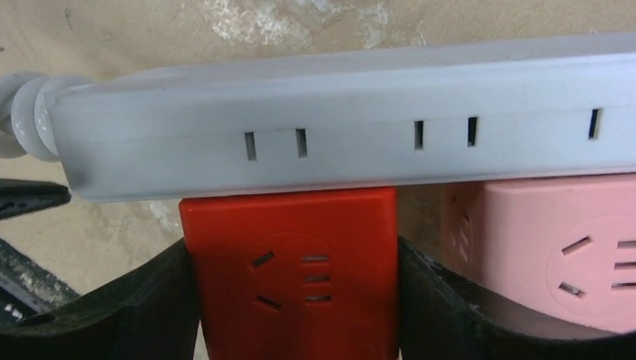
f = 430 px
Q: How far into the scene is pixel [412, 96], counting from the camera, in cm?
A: 10.0 cm
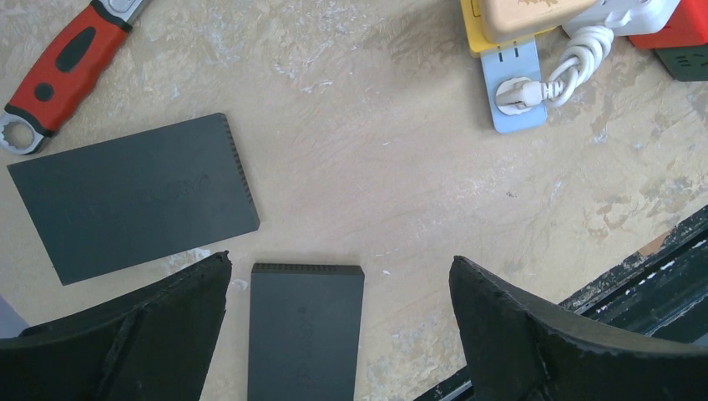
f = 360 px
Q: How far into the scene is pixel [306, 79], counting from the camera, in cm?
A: 31.0 cm
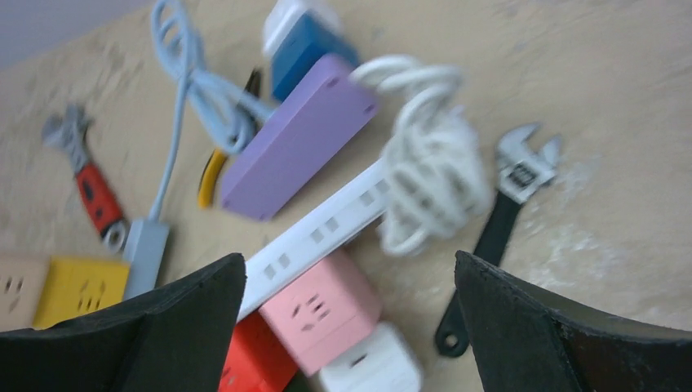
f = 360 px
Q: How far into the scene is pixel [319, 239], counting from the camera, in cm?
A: 23.7 cm
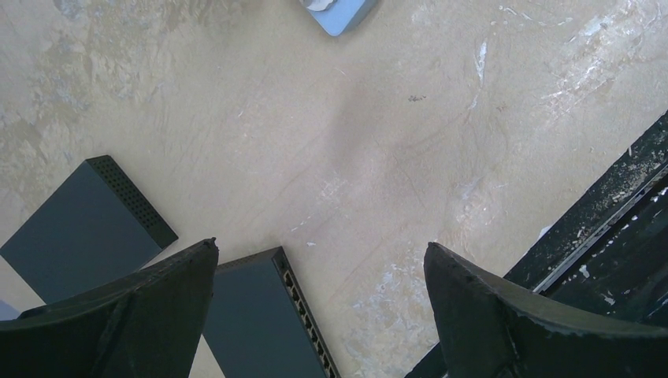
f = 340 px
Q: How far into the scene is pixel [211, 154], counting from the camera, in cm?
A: 29.0 cm
